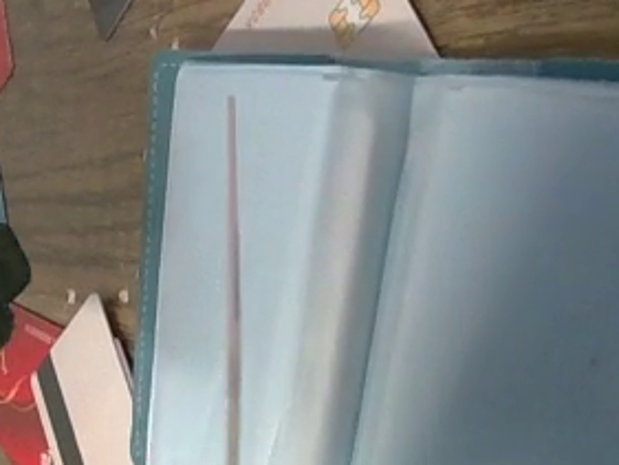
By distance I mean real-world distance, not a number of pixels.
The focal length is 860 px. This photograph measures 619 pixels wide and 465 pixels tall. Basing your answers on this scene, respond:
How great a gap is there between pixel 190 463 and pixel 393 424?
2.41 inches

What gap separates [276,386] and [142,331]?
5.2 centimetres

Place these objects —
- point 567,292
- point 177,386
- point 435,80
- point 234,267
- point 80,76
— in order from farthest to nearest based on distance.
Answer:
point 80,76
point 177,386
point 234,267
point 435,80
point 567,292

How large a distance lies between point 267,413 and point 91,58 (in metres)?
0.134

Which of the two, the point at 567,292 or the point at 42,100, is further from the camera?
the point at 42,100

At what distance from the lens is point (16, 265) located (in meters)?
0.189

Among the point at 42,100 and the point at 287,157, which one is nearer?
the point at 287,157

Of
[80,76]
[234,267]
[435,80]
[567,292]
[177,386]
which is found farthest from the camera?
[80,76]

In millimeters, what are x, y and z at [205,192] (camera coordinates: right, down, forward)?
(-22, -8, 181)

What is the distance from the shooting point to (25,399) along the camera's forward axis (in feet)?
0.925

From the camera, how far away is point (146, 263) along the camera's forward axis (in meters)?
0.201

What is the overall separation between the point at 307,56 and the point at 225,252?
0.041 m

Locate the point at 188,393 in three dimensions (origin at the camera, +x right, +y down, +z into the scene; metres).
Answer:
(-0.027, 0.035, 0.186)

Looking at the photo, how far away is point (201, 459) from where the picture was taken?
0.181 meters

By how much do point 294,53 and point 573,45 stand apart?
0.060 meters

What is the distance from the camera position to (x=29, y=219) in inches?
11.21

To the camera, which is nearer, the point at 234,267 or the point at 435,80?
the point at 435,80

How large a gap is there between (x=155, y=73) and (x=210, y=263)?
50 millimetres

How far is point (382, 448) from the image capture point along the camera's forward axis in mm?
144

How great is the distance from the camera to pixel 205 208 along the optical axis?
0.181 meters

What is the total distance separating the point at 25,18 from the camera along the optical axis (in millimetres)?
289

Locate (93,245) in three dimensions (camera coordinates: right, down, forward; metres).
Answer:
(-0.064, 0.004, 0.250)

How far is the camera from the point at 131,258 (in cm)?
23.3
